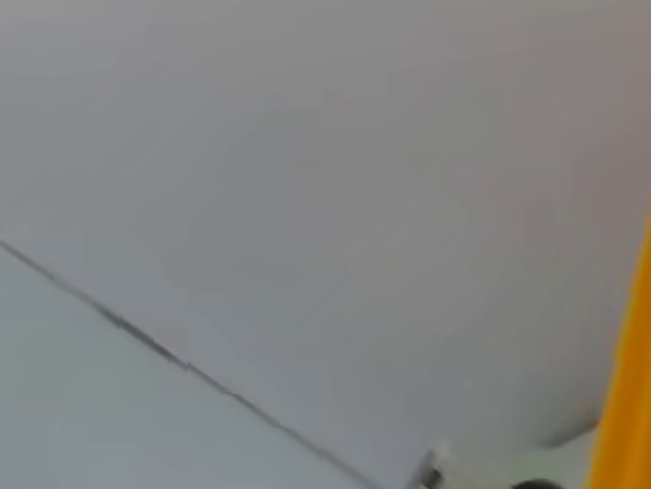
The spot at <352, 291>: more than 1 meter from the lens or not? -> No
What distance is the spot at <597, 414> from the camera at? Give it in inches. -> About 23.4 inches
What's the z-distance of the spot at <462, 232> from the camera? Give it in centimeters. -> About 54.5 centimeters
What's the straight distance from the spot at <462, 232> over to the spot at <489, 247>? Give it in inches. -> About 0.5 inches
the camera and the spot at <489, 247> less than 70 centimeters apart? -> Yes
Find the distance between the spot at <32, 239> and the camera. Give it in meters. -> About 0.644 meters
